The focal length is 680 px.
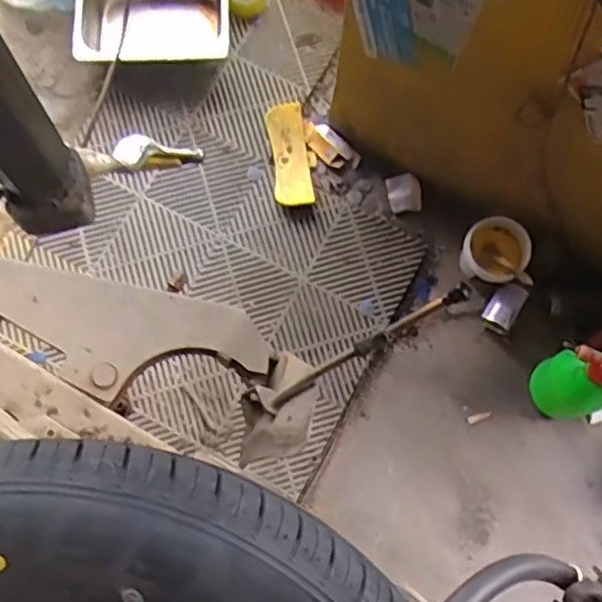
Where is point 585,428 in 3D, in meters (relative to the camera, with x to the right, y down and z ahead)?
(0.550, 0.247, 1.299)

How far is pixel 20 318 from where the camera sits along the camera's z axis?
1055 mm

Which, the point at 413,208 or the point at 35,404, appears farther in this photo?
the point at 413,208

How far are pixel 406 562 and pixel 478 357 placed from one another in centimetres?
41.6

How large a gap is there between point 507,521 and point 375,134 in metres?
0.827

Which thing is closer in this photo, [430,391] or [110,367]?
[110,367]

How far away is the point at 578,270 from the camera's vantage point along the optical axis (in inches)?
57.09

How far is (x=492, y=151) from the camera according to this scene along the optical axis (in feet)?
4.167

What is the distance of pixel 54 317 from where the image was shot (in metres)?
1.051

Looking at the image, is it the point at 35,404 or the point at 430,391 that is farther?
the point at 430,391

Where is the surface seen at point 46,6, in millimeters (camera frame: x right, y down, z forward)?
(-624, -722, 1696)

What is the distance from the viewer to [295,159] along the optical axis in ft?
4.998

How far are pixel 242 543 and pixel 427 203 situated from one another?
3.912 feet

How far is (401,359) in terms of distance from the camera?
1.361 metres

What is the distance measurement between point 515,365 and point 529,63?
563 mm

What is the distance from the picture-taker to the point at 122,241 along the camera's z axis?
1.463m

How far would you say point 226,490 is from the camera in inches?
17.42

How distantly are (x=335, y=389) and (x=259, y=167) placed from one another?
53.5 cm

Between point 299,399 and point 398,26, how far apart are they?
0.681 metres

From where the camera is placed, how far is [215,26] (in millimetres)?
1703

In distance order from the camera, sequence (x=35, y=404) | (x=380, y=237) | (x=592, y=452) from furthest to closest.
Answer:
(x=380, y=237), (x=592, y=452), (x=35, y=404)

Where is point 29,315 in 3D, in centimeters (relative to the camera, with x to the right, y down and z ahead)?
(-41.8, 2.3, 105.1)

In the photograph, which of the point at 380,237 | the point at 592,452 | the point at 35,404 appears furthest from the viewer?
the point at 380,237
